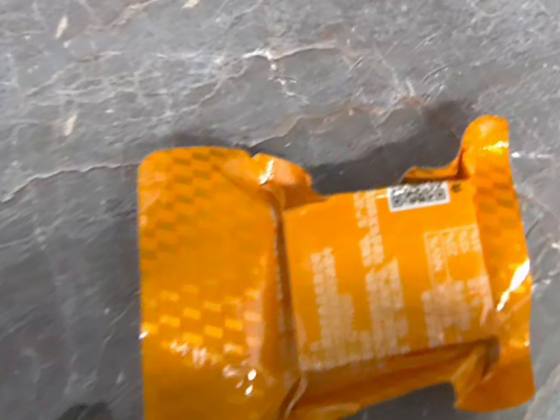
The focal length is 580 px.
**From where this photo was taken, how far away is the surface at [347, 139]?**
about 14.1 centimeters

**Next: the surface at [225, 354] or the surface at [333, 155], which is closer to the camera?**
the surface at [225, 354]

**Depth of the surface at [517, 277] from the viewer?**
about 11.8 centimeters

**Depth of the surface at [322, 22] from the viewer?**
about 14.5 centimeters

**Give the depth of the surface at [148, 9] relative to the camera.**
about 14.8 centimeters

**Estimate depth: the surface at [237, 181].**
about 12.6 centimeters

